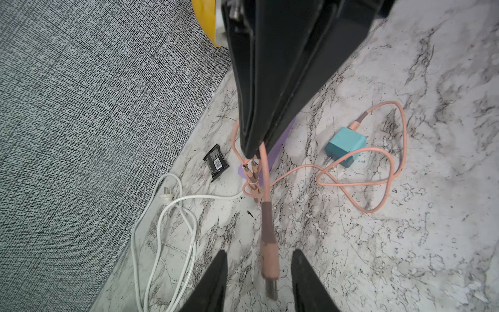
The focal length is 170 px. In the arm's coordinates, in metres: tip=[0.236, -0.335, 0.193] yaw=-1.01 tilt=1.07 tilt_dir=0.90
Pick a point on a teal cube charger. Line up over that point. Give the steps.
Teal cube charger: at (347, 141)
Spot straight below the gripper: (326, 260)
Offset right in the image ≈ 0.061 m
Offset up in the image ≈ 0.141 m
Image right, in the arm's axes = (cos(yaw), sin(yaw)) = (cos(-1.01), sin(-1.01)) = (0.532, -0.847)
Image up, in the arm's axes = (-sin(yaw), cos(yaw)) = (0.847, 0.532)
Move = offset right × image right + offset up × image up = 0.061 × (0.532, -0.847) + 0.141 × (0.847, 0.532) = (0.152, 0.023) m
New position = tip + move = (0.236, -0.335) + (0.152, 0.023) = (0.388, -0.312) m
Distance to move = √(0.152² + 0.023²) = 0.154 m
Lined up before the move (within 0.02 m)? 0.154 ≥ 0.02, so no
